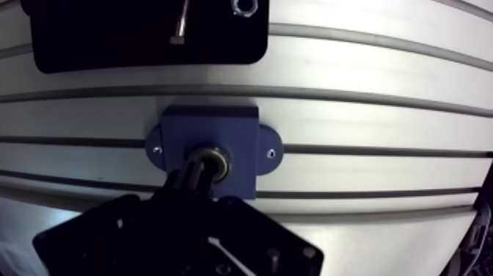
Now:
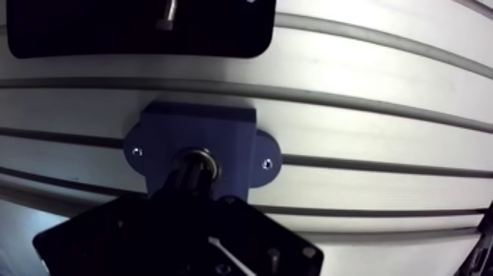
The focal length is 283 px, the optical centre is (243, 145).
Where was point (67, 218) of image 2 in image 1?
hidden
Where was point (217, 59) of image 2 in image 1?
[223, 66]
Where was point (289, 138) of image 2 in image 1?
[289, 130]
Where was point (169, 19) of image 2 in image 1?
[180, 35]
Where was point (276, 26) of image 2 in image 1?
[270, 34]
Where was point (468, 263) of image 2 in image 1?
[467, 240]
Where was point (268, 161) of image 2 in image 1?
[271, 151]
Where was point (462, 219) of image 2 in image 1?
[458, 197]
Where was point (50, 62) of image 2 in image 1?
[74, 75]
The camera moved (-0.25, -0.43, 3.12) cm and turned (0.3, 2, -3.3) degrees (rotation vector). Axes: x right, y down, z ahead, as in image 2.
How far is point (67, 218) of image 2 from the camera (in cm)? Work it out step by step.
Match in image 1: hidden, so can't triangulate
Estimated depth: about 23.4 cm
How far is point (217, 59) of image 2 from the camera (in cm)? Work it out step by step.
Match in image 1: (223, 66)
Lens distortion: small
Without the rotation = (223, 66) rotated by (-0.3, -2, 3.3) degrees = (218, 66)
Disparity in y = 66 - 59 = 7 px, too small to triangulate
Estimated depth: about 17.7 cm
